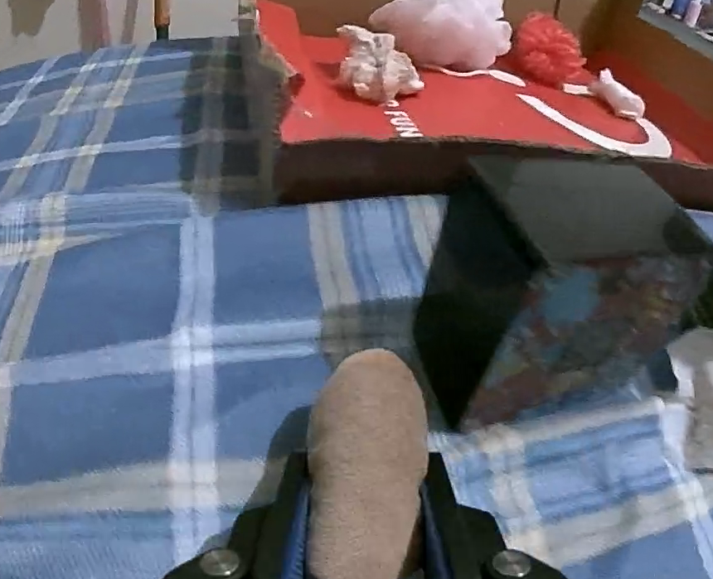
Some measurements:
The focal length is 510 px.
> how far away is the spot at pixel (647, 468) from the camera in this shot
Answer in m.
That's 0.132 m.
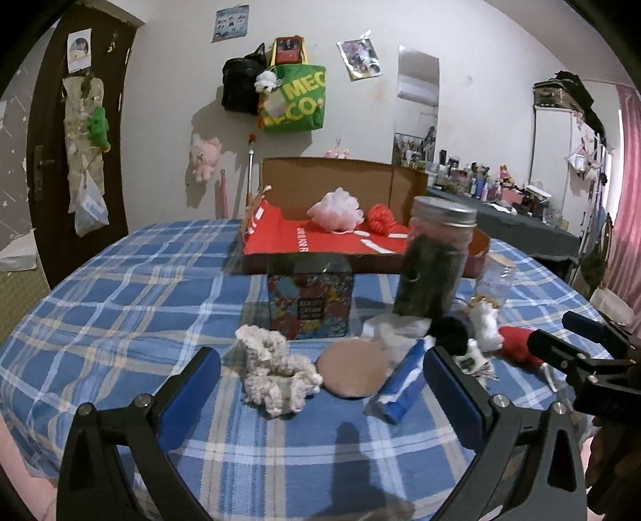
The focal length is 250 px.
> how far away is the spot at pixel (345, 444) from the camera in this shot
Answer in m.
That's 0.127 m.
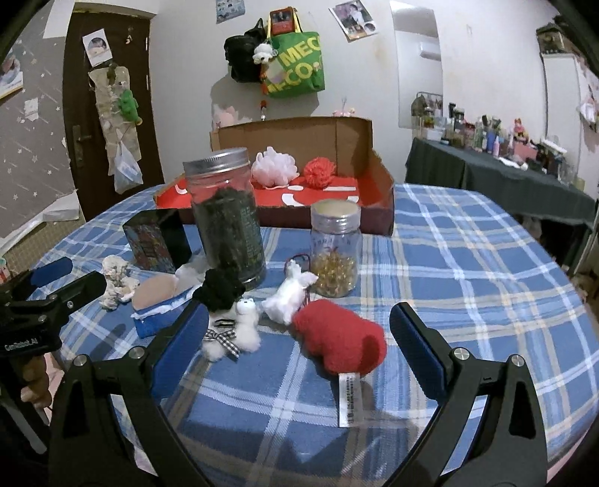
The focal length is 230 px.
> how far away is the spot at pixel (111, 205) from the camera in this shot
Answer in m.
That's 1.114 m.
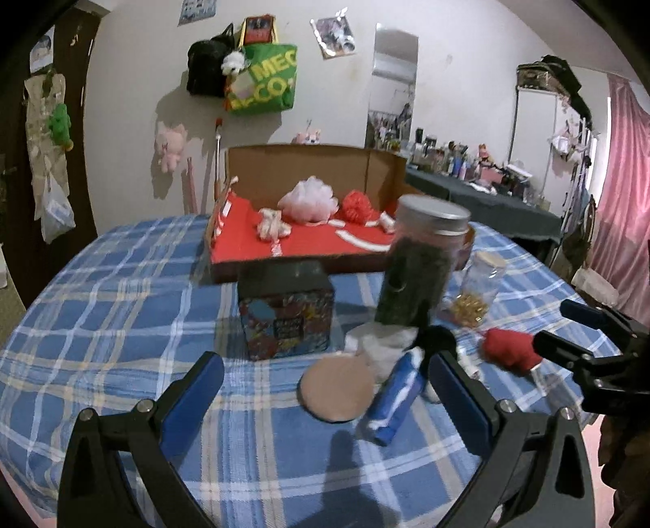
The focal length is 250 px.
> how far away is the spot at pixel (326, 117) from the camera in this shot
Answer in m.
That's 1.139 m.
